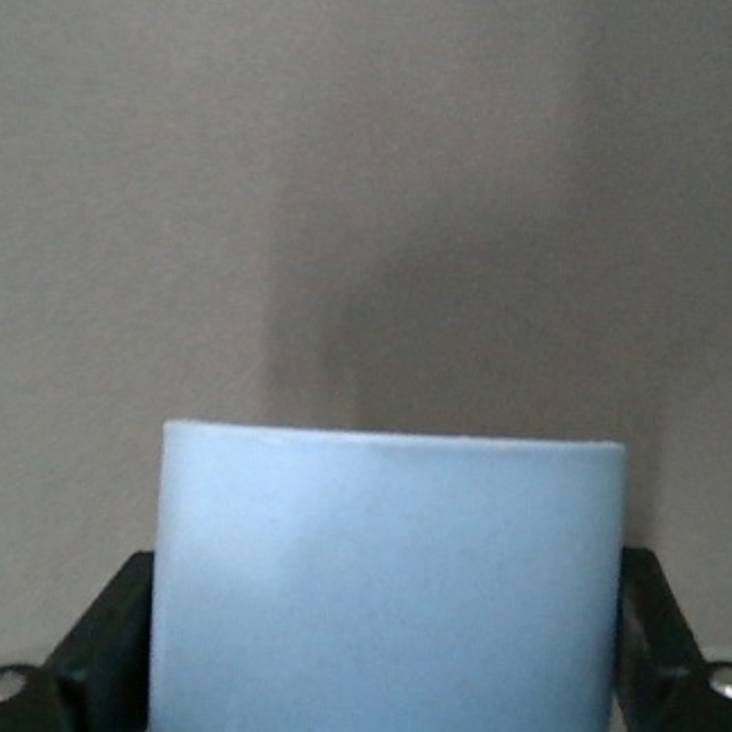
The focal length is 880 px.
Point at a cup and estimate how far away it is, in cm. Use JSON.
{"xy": [388, 608], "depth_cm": 11.4}
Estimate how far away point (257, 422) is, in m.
0.218
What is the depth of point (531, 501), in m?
0.120
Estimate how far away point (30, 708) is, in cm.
10.6
